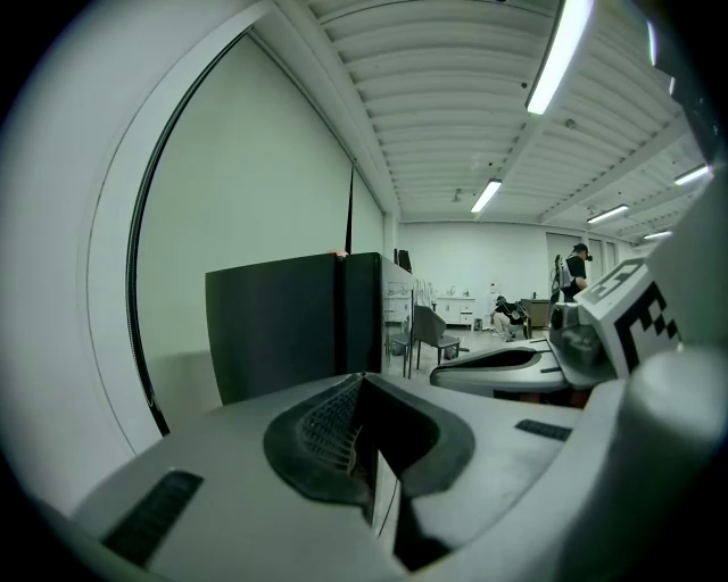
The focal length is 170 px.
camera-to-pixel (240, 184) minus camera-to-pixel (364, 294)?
Roughly 49 centimetres.

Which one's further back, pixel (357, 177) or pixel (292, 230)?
Pixel (357, 177) is further.

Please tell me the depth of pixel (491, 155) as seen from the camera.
Roughly 184 centimetres from the viewpoint.

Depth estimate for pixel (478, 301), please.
Depth: 402 centimetres.

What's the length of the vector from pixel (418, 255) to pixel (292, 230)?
About 402 centimetres, straight-line.

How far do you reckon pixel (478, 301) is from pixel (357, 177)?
Close to 407 centimetres.

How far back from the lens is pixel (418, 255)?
The depth is 456 centimetres.

